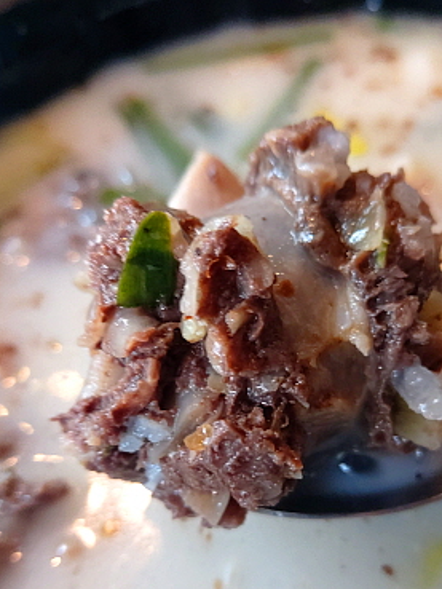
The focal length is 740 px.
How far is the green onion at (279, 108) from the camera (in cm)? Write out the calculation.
Endpoints: (319, 60), (244, 159)
True size: about 2.9 cm
Size in the image = sqrt((319 - 244)^2 + (159 - 60)^2) = 124 px
Depth = focal length * true size / size in the image = 740 * 2.9 / 124 = 17.3 cm
